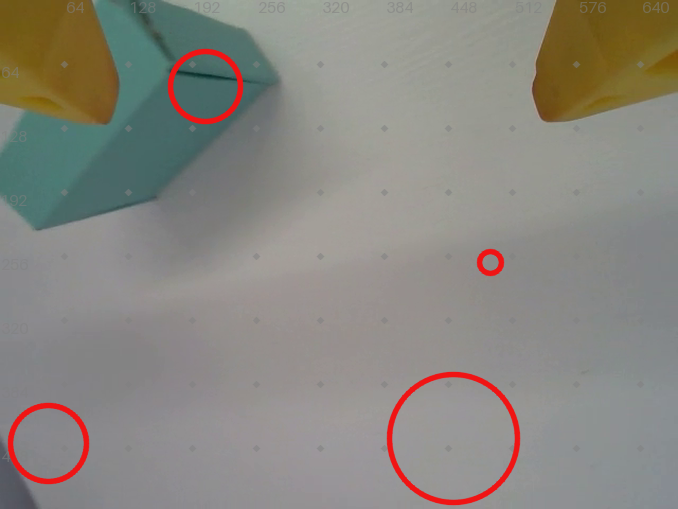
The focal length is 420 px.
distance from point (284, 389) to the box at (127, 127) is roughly 24.7 cm
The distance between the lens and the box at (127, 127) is 20.5 cm.
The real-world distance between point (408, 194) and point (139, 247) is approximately 24.9 cm.
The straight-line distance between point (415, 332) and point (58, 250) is 35.9 cm.
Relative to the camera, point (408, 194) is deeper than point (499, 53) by 4.3 cm.
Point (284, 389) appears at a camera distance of 36.3 cm.
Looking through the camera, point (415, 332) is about 30.1 cm away.
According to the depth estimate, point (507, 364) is 28.4 cm from the camera.
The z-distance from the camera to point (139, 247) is 37.2 cm.
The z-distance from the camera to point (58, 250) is 41.1 cm.
